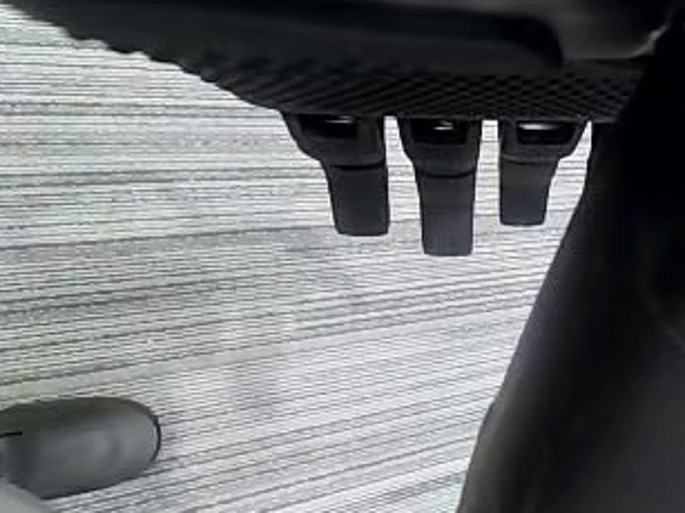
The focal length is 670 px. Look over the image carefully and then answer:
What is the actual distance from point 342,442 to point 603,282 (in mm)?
566

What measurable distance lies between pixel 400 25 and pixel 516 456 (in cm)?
4.3

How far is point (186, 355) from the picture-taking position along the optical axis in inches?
22.69

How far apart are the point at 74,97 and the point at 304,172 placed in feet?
0.56

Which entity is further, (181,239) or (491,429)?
(181,239)

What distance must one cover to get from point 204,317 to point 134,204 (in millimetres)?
100

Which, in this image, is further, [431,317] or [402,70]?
[431,317]

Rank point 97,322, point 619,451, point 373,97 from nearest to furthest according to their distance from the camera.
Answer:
point 619,451 → point 373,97 → point 97,322

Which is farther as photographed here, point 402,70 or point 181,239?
point 181,239

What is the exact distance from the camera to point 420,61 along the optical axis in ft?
0.23

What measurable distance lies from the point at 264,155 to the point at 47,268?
0.17 meters

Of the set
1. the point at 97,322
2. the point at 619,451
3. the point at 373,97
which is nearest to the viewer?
the point at 619,451

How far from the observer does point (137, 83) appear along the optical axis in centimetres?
58.3

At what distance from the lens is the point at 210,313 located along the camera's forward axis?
0.58 meters

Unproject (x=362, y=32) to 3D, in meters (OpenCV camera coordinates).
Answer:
(0.002, -0.020, 0.063)

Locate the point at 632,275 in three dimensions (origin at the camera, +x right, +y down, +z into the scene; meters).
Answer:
(0.024, 0.002, 0.054)

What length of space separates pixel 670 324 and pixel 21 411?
558 millimetres

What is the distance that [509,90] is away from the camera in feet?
0.28

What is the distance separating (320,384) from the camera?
598 millimetres

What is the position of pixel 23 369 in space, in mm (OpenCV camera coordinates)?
(-215, 79, 557)

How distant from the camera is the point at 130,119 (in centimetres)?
58.0

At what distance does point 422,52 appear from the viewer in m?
0.07

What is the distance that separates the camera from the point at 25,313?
559mm
